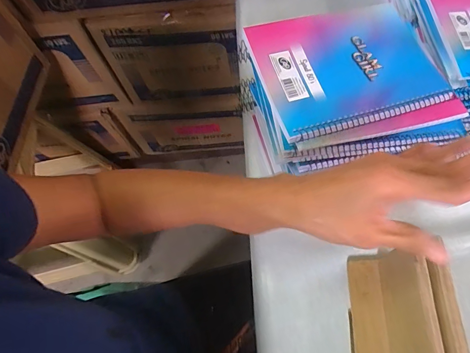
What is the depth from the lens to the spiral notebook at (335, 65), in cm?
38.8
